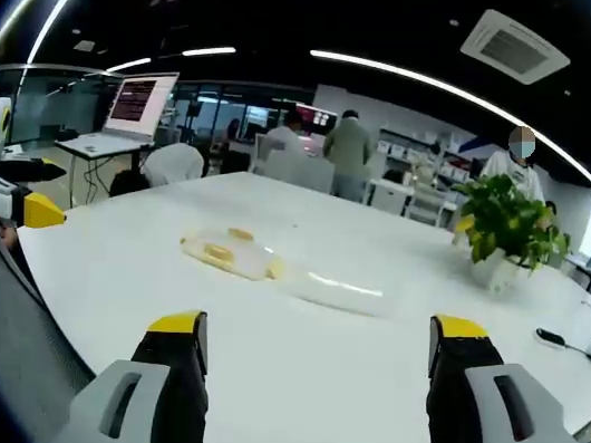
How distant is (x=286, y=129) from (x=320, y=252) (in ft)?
7.653

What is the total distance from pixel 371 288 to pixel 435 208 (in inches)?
115.40

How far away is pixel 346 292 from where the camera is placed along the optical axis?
0.405m

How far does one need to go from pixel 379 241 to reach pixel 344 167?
2083 millimetres

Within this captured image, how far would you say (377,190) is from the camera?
2952mm

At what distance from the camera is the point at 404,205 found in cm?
289.4

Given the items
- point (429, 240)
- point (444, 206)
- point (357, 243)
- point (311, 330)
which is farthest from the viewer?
point (444, 206)

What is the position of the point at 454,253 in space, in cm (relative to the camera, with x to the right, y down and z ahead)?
(60.7, 13.1, 75.5)

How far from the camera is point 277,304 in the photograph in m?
0.341

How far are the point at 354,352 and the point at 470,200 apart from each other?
0.585 meters

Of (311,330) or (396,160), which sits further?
(396,160)

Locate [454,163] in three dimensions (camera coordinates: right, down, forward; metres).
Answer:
(3.817, -1.391, 4.646)

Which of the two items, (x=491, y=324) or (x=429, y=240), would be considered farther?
(x=429, y=240)

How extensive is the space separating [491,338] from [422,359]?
201mm

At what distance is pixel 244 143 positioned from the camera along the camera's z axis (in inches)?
197.38

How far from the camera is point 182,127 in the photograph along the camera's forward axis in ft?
15.734

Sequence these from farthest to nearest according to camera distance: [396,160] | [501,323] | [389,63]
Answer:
[396,160]
[389,63]
[501,323]

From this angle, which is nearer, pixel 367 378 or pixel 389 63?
pixel 367 378

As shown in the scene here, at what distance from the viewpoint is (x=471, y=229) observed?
19.73 inches

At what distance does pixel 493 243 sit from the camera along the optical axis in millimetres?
453

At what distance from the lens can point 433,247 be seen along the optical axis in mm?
775

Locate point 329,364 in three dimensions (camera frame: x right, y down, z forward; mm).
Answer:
(38, 172, 245)

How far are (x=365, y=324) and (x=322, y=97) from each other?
18.323 feet
